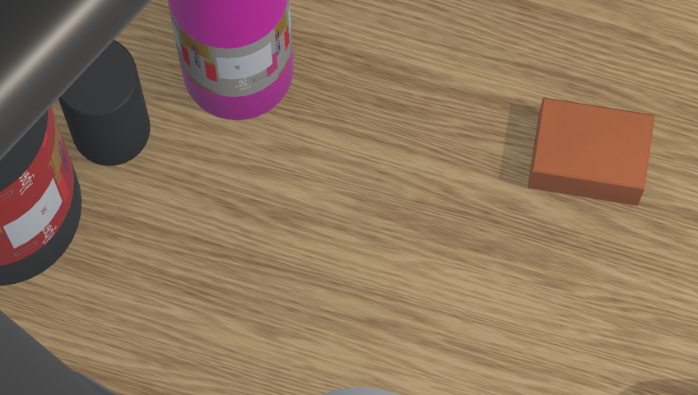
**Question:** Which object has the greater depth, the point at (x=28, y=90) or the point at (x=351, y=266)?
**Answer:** point at (x=351, y=266)

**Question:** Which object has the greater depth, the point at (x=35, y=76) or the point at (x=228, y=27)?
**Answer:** point at (x=228, y=27)

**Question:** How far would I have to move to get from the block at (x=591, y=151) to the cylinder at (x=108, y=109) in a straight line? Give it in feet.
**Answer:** 0.8

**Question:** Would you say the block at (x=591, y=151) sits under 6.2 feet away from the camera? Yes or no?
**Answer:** Yes

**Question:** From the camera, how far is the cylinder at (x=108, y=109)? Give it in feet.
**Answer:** 4.1

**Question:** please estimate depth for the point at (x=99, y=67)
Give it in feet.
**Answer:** 4.2

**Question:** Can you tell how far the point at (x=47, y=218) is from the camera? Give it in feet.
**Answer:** 4.1

